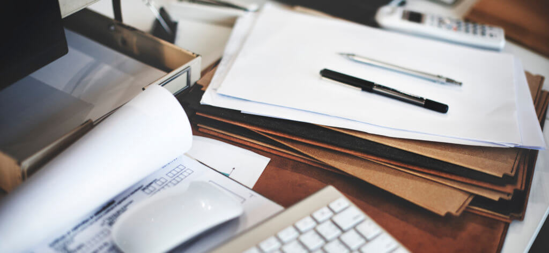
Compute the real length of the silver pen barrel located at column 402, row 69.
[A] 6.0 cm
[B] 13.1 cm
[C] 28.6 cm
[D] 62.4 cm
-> [B]
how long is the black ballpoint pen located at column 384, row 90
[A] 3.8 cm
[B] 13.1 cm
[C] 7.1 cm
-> [B]
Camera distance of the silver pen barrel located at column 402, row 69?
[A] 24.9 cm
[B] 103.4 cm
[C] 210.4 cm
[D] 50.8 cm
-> [D]
